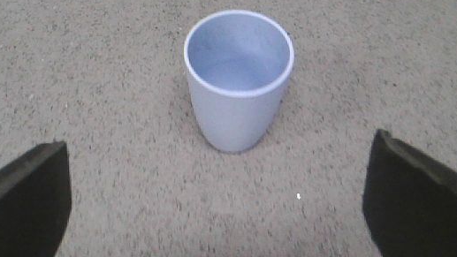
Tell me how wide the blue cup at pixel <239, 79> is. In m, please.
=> 0.072 meters.
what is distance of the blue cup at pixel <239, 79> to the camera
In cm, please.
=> 37.5 centimeters.
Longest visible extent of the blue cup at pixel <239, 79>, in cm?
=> 11.3 centimeters.
